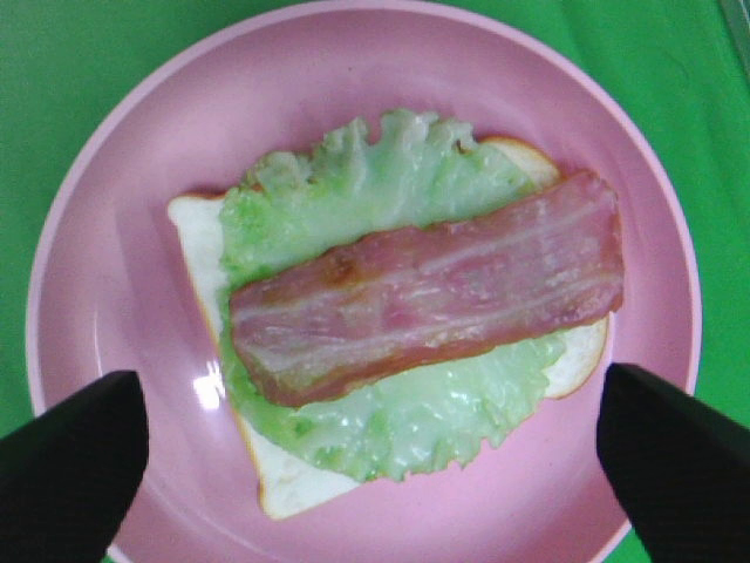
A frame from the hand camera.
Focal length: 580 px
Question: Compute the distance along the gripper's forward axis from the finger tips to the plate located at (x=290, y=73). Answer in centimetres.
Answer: 9.2 centimetres

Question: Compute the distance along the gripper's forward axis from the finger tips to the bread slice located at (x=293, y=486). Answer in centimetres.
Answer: 4.5 centimetres

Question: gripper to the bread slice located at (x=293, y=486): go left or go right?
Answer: left

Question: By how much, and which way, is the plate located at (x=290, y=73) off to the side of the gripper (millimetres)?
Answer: left by 25 millimetres

